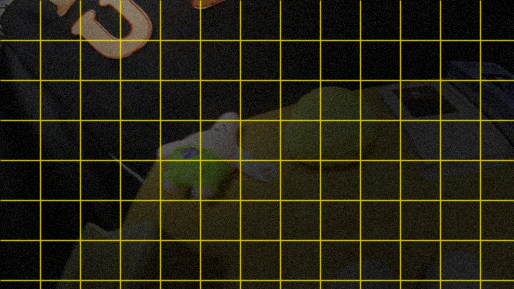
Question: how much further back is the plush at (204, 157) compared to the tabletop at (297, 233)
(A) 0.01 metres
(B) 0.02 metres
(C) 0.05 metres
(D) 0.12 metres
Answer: (D) 0.12 metres

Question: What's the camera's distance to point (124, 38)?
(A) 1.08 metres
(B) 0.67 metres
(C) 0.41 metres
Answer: (B) 0.67 metres

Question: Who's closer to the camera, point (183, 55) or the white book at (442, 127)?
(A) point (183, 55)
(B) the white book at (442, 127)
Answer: (B) the white book at (442, 127)

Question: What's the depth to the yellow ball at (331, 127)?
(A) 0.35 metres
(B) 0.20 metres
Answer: (A) 0.35 metres

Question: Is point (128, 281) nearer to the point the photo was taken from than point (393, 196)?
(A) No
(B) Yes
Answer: (B) Yes

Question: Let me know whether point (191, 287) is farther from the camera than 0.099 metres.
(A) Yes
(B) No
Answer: (A) Yes

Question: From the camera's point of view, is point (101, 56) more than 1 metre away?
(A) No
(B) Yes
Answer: (A) No

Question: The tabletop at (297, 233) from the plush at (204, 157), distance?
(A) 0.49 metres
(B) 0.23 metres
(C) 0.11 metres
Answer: (B) 0.23 metres

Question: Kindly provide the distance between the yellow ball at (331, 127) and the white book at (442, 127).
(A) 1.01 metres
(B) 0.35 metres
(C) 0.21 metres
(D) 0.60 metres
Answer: (C) 0.21 metres

